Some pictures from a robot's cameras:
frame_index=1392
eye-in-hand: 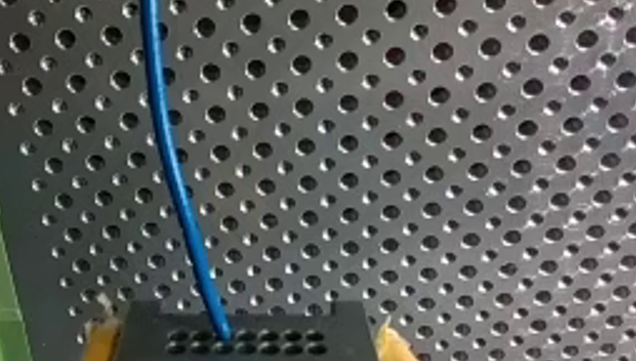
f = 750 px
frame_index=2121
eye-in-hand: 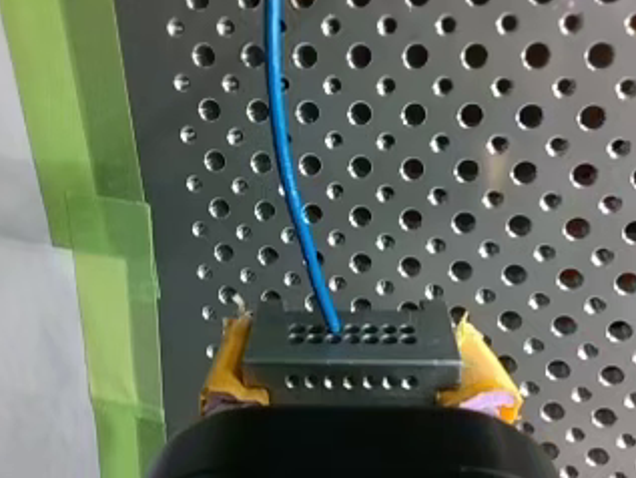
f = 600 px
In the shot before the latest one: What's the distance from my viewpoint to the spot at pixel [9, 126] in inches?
~13.3 inches
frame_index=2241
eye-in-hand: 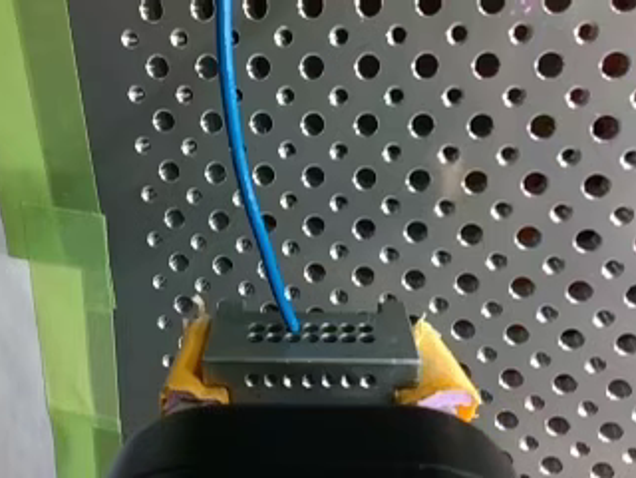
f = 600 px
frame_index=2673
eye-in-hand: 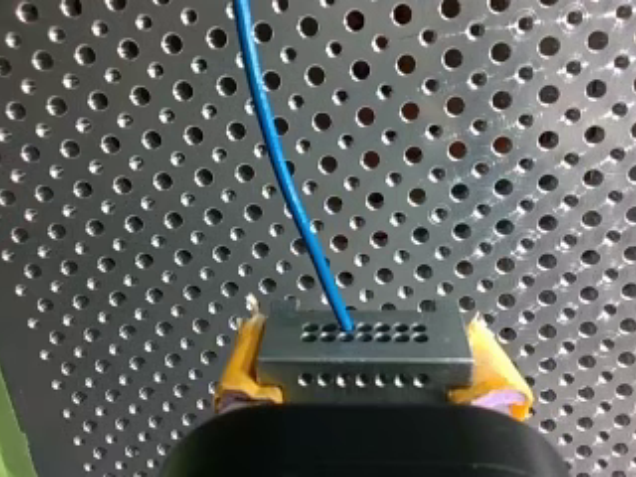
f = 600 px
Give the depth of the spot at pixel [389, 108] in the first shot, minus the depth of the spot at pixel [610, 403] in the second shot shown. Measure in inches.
4.4 inches
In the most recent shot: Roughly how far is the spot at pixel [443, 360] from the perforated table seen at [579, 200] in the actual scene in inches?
~7.8 inches
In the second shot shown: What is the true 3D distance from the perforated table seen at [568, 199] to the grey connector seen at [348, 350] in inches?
~5.5 inches
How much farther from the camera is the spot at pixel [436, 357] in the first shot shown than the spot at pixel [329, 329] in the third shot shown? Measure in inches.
12.3 inches
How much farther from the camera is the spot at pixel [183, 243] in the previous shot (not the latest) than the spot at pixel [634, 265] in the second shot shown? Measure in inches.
1.4 inches
